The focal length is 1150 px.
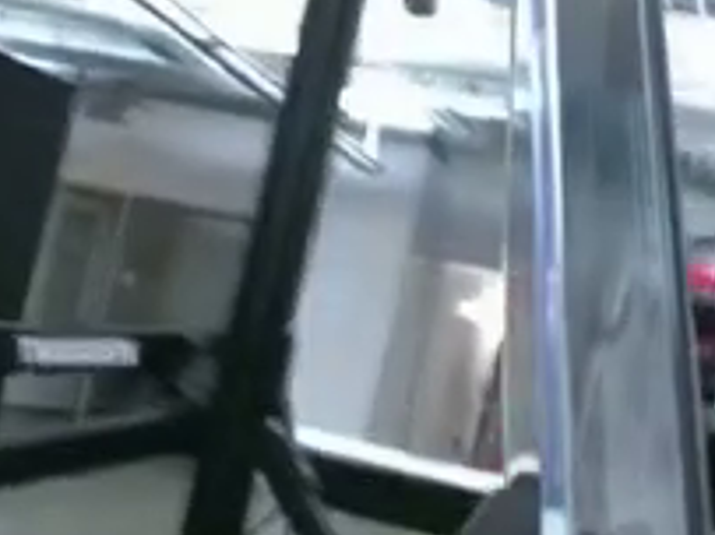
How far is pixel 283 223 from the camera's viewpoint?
2.618 ft

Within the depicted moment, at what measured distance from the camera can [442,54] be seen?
4386 millimetres

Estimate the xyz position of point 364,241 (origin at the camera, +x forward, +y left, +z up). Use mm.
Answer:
(4671, -40, 101)

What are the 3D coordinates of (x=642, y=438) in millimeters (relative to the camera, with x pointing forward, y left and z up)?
(76, -20, -12)

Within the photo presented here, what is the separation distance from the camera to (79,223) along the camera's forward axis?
4.73 m

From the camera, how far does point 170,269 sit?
4.65m

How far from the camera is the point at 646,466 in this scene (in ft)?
0.25

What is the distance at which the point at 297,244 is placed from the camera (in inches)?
31.71

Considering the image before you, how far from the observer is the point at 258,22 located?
448.4cm

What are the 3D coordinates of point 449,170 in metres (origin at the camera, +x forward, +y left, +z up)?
(4.675, -0.383, 0.389)

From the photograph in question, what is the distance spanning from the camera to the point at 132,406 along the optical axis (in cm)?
97.2

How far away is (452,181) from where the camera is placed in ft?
15.31

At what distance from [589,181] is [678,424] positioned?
0.02 m
